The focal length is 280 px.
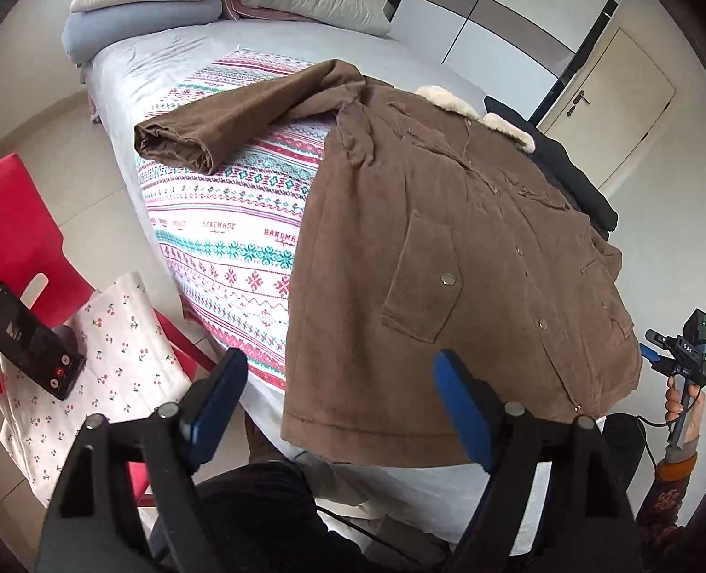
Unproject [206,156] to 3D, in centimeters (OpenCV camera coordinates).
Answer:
(-14.8, -13.3, 23.8)

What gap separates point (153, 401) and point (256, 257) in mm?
199

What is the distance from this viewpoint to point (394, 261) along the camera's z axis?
0.266 meters

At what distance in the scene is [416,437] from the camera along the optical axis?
199 mm

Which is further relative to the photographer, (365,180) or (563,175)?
(563,175)

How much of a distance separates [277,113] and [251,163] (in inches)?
3.55

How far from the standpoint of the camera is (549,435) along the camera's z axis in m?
0.065

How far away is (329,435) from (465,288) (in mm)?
189

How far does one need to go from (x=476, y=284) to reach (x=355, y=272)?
0.435ft

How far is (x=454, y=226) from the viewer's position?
314mm

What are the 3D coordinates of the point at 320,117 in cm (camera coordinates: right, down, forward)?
(-4.7, -25.2, 36.7)

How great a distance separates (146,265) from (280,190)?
54.3 cm

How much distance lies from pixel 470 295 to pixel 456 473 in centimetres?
18.3

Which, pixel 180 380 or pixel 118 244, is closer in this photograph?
pixel 180 380

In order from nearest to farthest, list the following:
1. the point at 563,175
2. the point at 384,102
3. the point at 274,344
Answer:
the point at 274,344, the point at 384,102, the point at 563,175

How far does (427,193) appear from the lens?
32.8 cm

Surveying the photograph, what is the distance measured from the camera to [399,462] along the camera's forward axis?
0.190 m

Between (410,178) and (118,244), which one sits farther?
(118,244)

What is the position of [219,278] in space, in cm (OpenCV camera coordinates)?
(-13.2, -0.8, 25.9)

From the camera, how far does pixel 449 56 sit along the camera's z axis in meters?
1.733

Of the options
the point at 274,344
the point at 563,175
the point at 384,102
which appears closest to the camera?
the point at 274,344

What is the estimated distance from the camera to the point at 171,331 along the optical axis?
324 mm

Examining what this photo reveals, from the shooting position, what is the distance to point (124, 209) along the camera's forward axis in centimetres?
60.7
